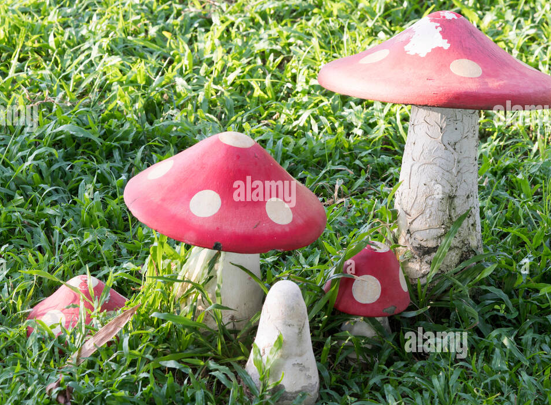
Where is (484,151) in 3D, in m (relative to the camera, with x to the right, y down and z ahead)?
(1.20, -0.29, 4.37)

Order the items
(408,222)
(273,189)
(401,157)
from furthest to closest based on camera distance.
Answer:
(401,157) > (408,222) > (273,189)

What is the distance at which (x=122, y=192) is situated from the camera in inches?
154

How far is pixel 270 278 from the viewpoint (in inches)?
128

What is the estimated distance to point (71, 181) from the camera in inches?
156

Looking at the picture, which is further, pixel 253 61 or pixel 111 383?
pixel 253 61

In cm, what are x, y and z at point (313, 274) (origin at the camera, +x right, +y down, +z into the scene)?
(17, 33, 343)

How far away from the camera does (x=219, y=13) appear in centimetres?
535

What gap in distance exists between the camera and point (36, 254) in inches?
135

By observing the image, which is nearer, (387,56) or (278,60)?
(387,56)

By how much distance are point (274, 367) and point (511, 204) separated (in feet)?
6.09

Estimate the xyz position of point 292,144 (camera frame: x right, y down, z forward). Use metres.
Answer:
(0.09, -0.32, 4.26)

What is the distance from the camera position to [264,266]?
137 inches

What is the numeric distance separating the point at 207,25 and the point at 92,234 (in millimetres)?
2255

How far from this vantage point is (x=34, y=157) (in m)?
3.96

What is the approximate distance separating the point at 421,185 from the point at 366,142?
126 centimetres

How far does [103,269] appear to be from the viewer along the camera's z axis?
3.41 metres

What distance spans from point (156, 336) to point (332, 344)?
2.24 feet

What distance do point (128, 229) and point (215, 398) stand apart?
125 cm

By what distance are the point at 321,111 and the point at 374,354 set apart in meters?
1.91

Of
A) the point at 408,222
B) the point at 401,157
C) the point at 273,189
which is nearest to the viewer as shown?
the point at 273,189

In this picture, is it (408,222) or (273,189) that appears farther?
(408,222)

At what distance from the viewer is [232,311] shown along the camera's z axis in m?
2.95
